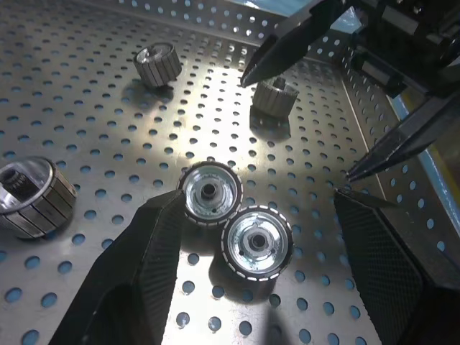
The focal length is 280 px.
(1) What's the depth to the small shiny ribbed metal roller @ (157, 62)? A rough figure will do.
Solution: Maybe 9 inches.
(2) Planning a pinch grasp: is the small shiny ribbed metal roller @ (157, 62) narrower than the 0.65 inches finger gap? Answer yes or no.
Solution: No
